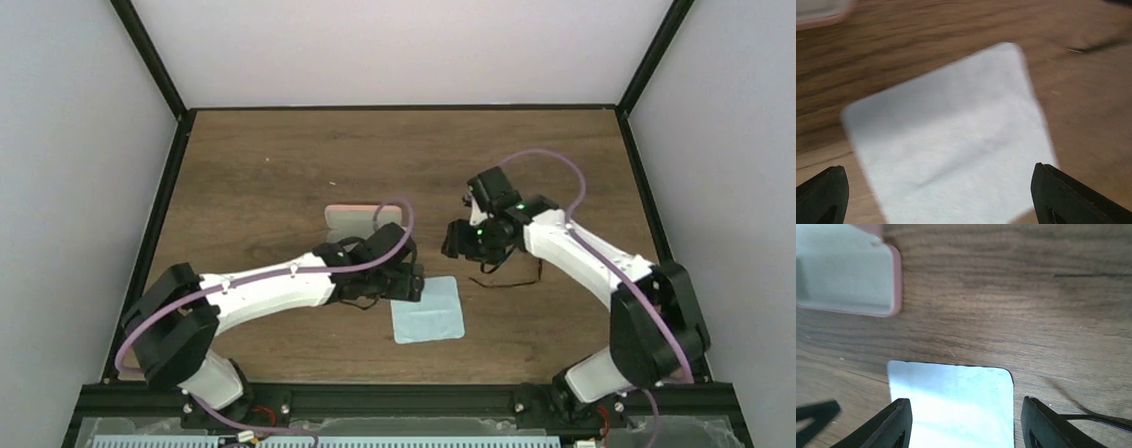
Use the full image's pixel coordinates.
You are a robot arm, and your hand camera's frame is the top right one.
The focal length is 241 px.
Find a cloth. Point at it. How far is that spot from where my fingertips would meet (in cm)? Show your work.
Where the fingertips would meet: at (940, 179), depth ≈ 9.5 cm
Cloth: at (948, 145), depth ≈ 17.4 cm
Ahead = object depth − fingertip depth = 17.4 − 9.5 = 7.9 cm
Right of the fingertips ≈ 0.7 cm
Down from the fingertips ≈ 0.4 cm
Straight-line distance = √(ahead² + right² + down²) = √(7.9² + 0.7² + 0.4²) = 7.9 cm
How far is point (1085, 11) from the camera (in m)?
0.216
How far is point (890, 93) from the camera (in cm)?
16.1
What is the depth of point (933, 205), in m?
0.171
